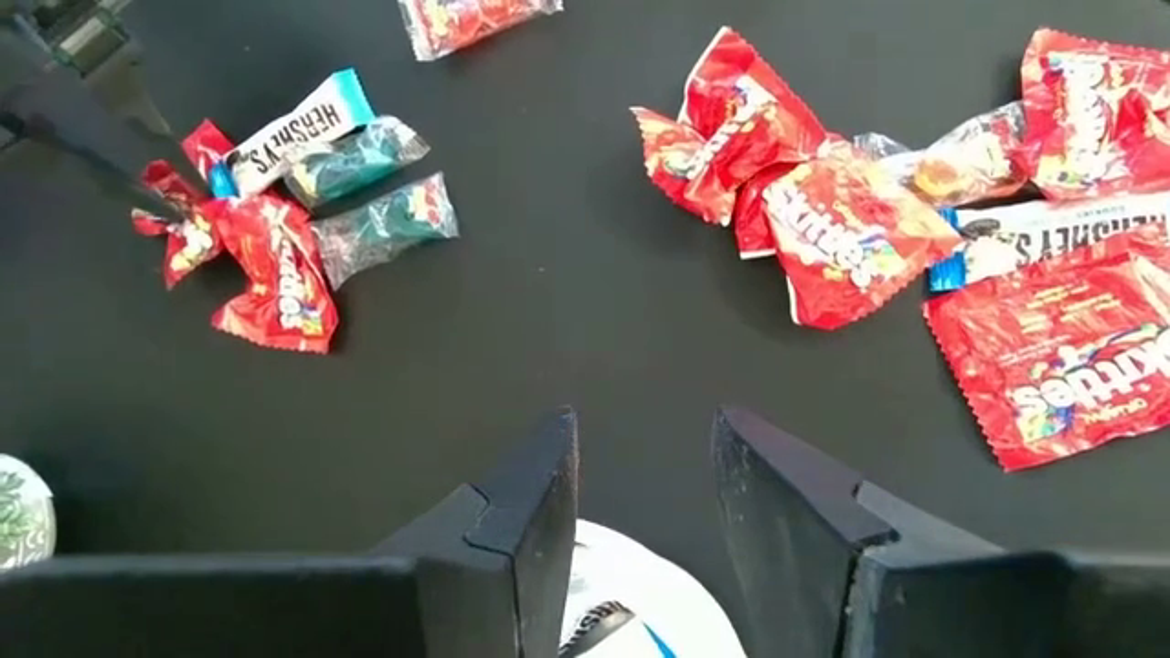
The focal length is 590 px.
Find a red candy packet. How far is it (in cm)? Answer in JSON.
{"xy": [1053, 329], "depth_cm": 22.3}
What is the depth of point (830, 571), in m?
0.063
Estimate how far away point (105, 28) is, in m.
0.253
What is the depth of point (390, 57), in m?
0.306
